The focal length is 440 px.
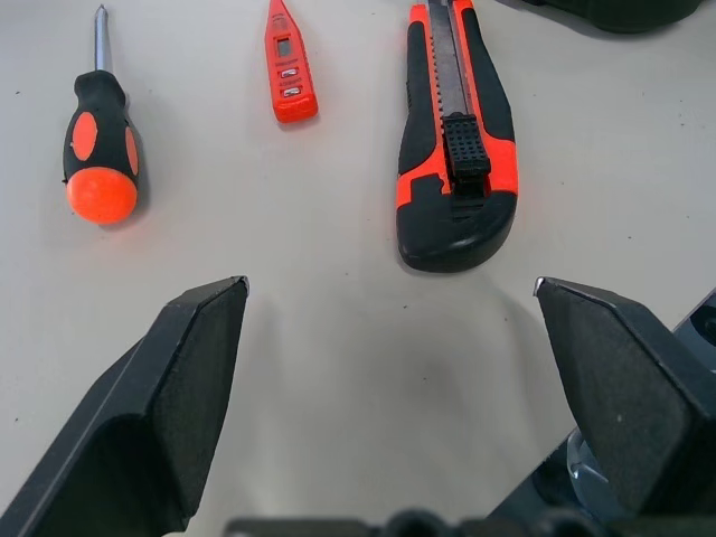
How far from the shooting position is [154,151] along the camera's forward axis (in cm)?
16.4

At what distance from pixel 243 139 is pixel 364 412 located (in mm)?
106

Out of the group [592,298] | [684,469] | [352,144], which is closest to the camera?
[684,469]

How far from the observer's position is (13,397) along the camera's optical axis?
121 mm

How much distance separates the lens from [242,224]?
0.142m

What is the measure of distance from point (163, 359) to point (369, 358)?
2.50 inches

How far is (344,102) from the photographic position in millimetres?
165

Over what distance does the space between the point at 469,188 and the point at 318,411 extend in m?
0.075

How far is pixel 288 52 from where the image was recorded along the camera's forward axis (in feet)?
0.579

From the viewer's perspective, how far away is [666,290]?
12.2 centimetres

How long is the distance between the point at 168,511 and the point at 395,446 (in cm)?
5.7

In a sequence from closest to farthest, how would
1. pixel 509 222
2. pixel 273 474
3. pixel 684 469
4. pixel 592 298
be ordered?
pixel 684 469
pixel 592 298
pixel 273 474
pixel 509 222

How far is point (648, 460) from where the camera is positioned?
0.064 metres

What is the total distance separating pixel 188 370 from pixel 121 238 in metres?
0.096

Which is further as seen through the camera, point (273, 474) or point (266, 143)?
point (266, 143)

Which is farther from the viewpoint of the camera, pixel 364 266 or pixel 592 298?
pixel 364 266

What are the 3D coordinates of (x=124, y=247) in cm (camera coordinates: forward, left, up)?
(14.3, 7.6, 0.8)

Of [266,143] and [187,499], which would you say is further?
[266,143]

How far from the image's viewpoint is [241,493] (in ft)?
0.340

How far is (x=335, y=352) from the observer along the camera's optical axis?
0.120 metres

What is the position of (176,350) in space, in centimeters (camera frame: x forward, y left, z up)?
(6.6, 2.7, -1.2)

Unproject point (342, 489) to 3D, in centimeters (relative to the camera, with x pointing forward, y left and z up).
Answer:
(10.3, 0.4, -5.1)
